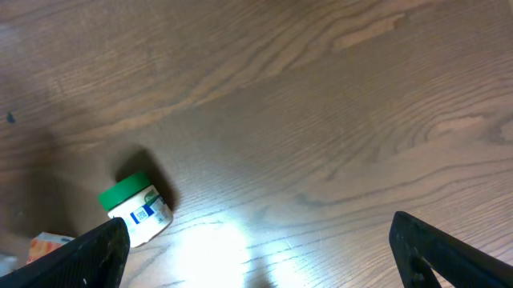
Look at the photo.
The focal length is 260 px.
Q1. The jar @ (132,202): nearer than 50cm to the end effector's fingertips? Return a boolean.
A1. true

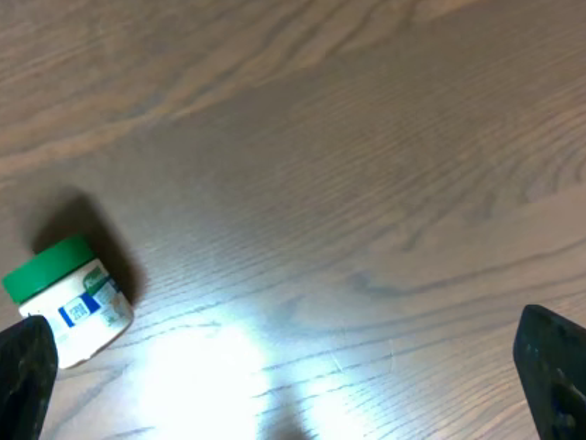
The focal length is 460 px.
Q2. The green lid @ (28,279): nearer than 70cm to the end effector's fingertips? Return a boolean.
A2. true

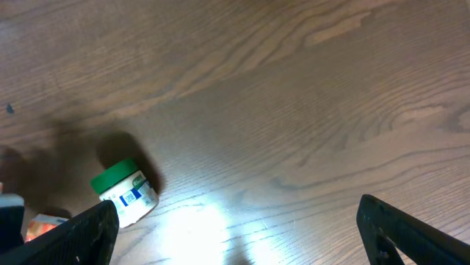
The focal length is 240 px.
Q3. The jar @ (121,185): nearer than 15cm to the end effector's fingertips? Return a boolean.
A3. false

